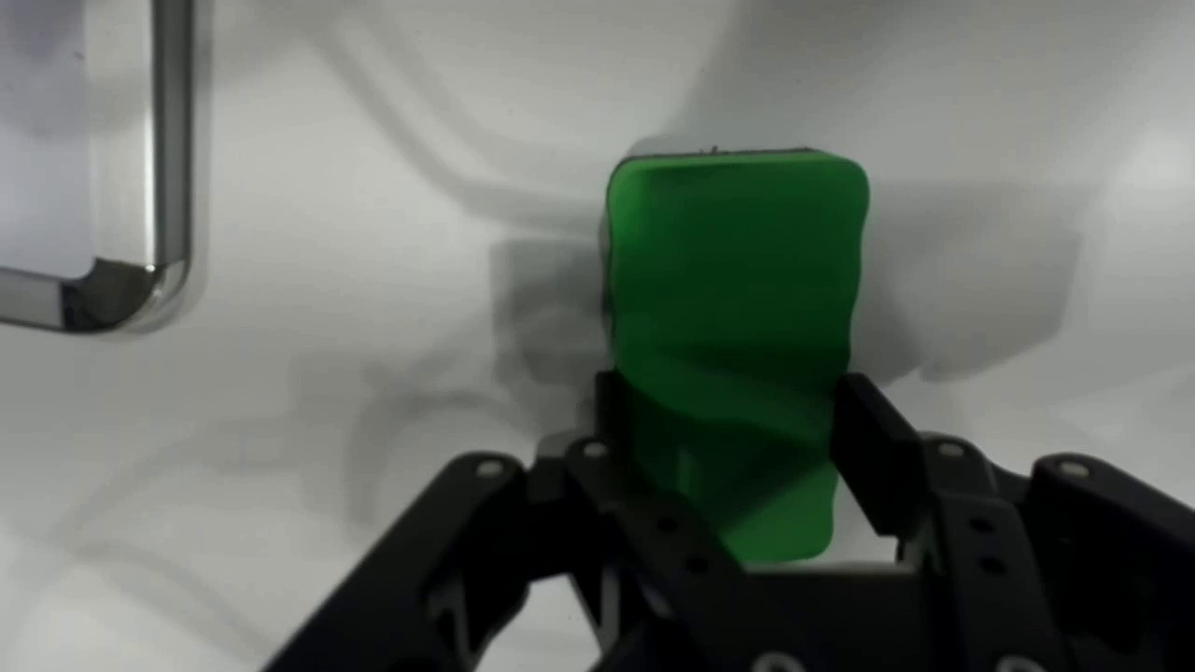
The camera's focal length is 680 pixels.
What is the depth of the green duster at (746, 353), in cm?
15.7
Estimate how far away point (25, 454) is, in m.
0.17
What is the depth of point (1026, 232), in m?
0.17
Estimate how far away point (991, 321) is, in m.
0.17
